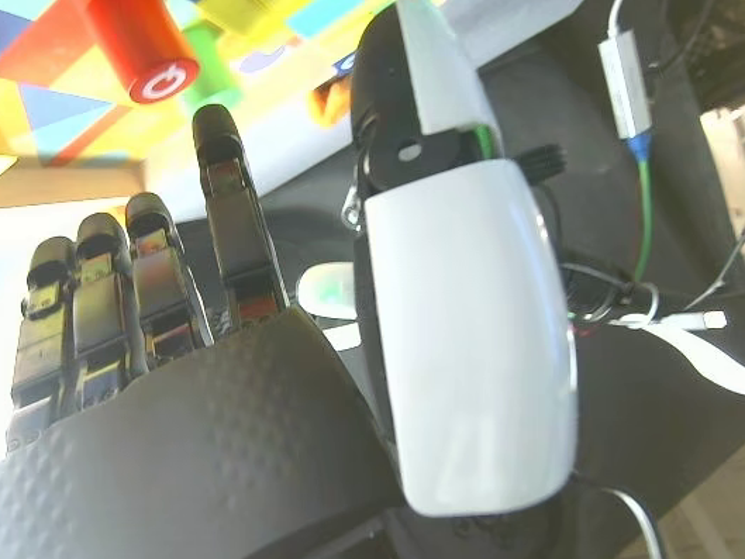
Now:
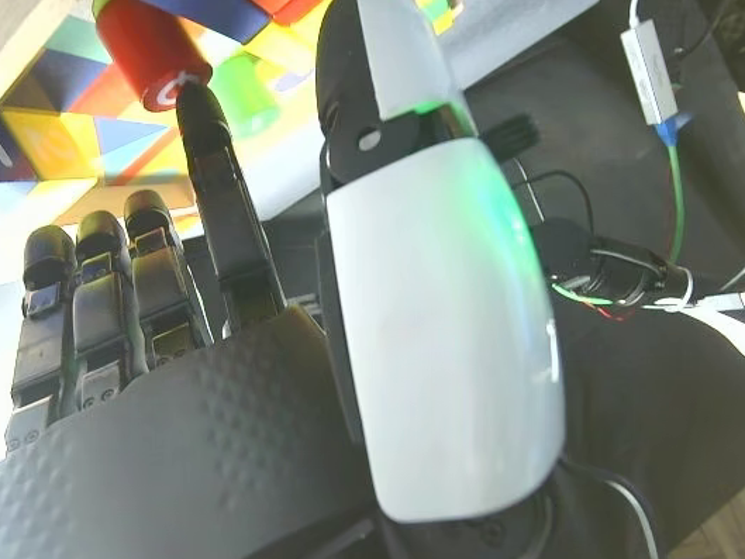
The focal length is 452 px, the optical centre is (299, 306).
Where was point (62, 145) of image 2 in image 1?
out of view
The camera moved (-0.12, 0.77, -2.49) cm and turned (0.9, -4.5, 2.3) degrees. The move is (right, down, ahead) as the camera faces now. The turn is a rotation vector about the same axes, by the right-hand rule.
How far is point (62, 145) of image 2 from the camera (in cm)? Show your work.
Match in image 1: out of view, so can't triangulate
Depth by eye ~ 15.4 cm
